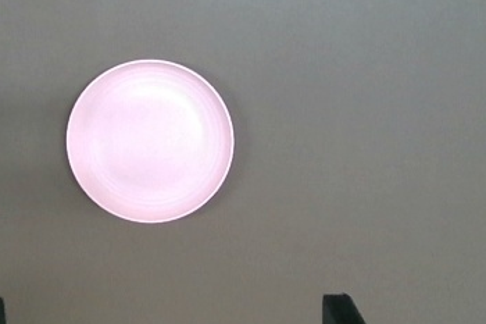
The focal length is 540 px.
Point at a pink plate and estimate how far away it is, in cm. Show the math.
Pixel: (149, 125)
Endpoints: (67, 141), (232, 141)
Apparent size = 232 − 67 = 165 px
Actual size ≈ 19.6 cm
Depth = focal length × actual size / apparent size = 540 × 19.6 / 165 = 64.1 cm
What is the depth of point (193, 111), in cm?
64.3
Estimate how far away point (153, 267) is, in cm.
68.0
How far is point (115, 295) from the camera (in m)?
0.69
